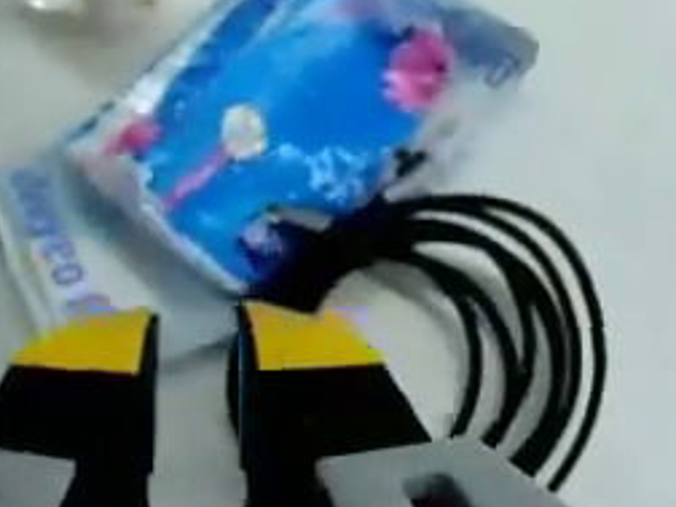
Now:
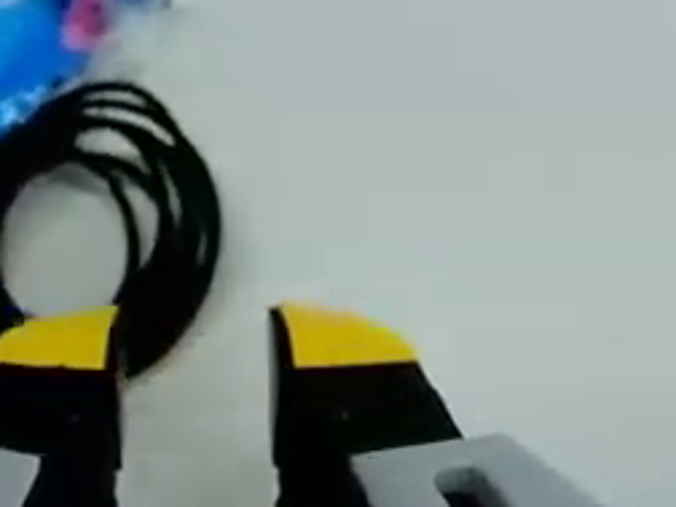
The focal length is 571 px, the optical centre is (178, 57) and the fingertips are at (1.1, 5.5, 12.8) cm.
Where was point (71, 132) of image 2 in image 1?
[420, 235]
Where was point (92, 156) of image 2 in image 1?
[440, 269]
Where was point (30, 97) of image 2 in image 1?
[352, 160]
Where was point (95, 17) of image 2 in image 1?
[435, 76]
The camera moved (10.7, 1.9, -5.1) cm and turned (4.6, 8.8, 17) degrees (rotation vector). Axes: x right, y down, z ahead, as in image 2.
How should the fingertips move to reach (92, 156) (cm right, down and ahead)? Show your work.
In image 1: (440, 269)
Lens distortion: too large to triangulate
Estimated depth ≈ 21.5 cm
Right of the camera = (x − centre x) × depth ÷ focal length = (92 − 178) × 21.5 ÷ 571 = -3.2 cm
Down from the camera = (y − centre y) × depth ÷ focal length = (156 − 57) × 21.5 ÷ 571 = 3.7 cm
From the fingertips = (right, down, depth) − fingertips = (-3.2, 3.7, 21.5) − (1.1, 5.5, 12.8) = (-4.3, -1.8, 8.7) cm
Between the fingers? no
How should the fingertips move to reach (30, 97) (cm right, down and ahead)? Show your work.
In image 1: (352, 160)
Lens distortion: small
Corrected for the turn = (352, 160) rotated by (-4.6, -8.8, -17) degrees = (291, 161)
Shift in x = 291 − 30 = 261 px
Pixels from centre = 291 − 178 = 113 px
Depth = (focal length × move right − pixels from centre × move ahead) ÷ shift = (571 × 10.7 − 113 × (-5.1)) ÷ 261 = (6109.7 − (-576.3)) ÷ 261 = 6686 ÷ 261 = 25.6 cm
Right of the camera ≈ -6.8 cm
Down from the camera ≈ 1.9 cm
From the fingertips = (right, down, depth) − fingertips = (-6.8, 1.9, 25.6) − (1.1, 5.5, 12.8) = (-7.9, -3.6, 12.8) cm
Between the fingers? no
